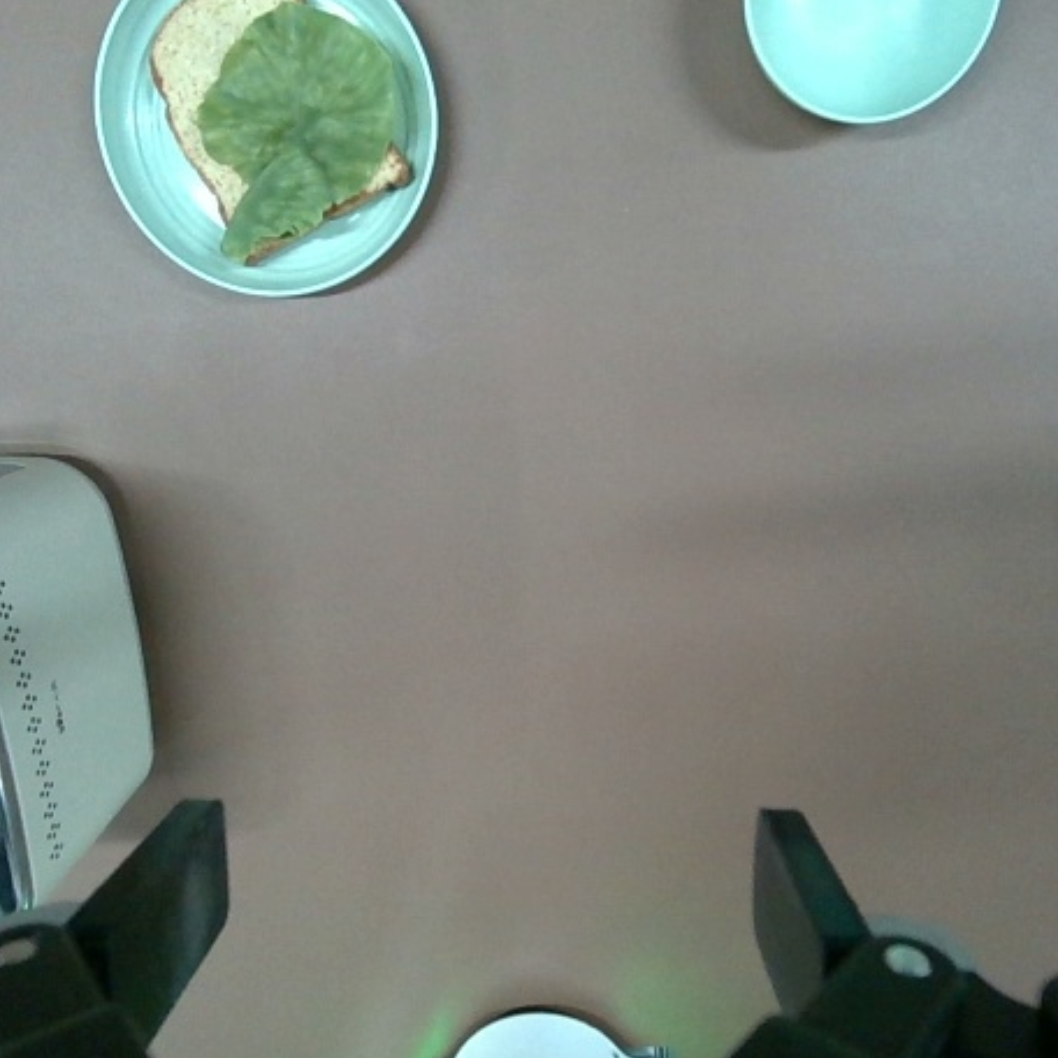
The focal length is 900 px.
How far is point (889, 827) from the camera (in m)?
0.654
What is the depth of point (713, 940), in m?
0.682
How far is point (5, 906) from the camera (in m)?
0.480
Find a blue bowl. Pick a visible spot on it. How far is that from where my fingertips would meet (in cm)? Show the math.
Where the fingertips would meet: pixel (491, 858), depth ≈ 16.4 cm
Blue bowl: pixel (861, 33), depth ≈ 51.2 cm
Ahead = object depth - fingertip depth = 51.2 - 16.4 = 34.8 cm
Right of the fingertips ≈ 19.0 cm
Down from the fingertips ≈ -34.0 cm
Straight-line distance = √(ahead² + right² + down²) = √(34.8² + 19.0² + (-34.0)²) = 52.2 cm
